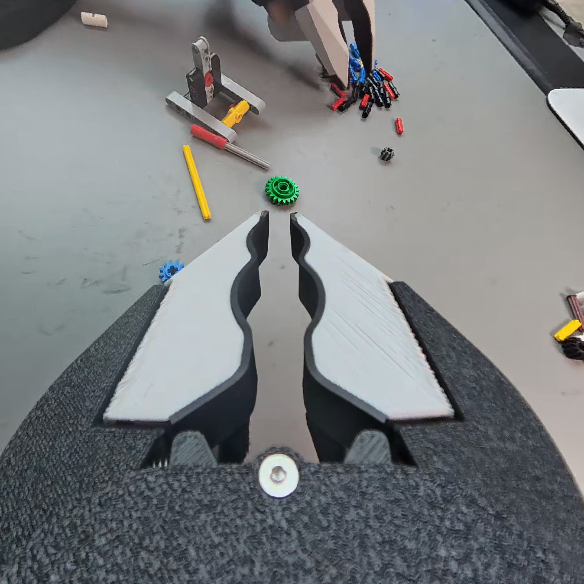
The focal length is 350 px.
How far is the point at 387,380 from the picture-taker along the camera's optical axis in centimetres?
7.3

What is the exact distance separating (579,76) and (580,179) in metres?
0.190

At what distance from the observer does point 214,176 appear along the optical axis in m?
0.212

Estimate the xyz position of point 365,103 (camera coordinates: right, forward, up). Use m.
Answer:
(0.060, 0.269, 0.154)

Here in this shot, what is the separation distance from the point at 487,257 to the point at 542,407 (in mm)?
94

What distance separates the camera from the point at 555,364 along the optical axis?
0.718 ft

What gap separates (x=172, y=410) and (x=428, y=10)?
48.8 centimetres

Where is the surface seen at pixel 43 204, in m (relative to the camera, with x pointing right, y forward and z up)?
(-0.133, 0.178, 0.047)

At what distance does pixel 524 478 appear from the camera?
0.060 meters

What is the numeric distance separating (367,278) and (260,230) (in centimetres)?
4.3

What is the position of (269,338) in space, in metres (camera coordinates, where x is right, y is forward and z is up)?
(-0.012, 0.182, -0.022)

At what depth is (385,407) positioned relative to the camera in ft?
0.225

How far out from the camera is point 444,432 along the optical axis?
66 mm

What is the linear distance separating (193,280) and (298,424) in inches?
4.03

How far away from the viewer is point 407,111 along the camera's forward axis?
283 millimetres

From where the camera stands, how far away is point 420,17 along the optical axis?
356 mm

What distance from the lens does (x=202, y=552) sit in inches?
1.90
